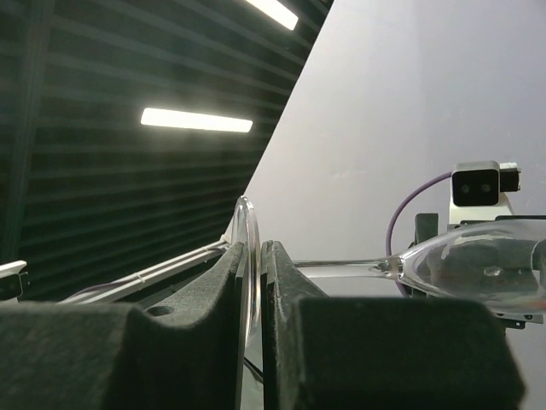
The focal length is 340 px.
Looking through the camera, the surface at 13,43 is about 1.3 metres away.
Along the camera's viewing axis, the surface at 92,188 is 2.0 metres out.
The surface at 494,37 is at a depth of 0.7 metres.
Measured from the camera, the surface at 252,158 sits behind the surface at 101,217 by 1.1 metres.
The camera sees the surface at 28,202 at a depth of 1.7 metres.
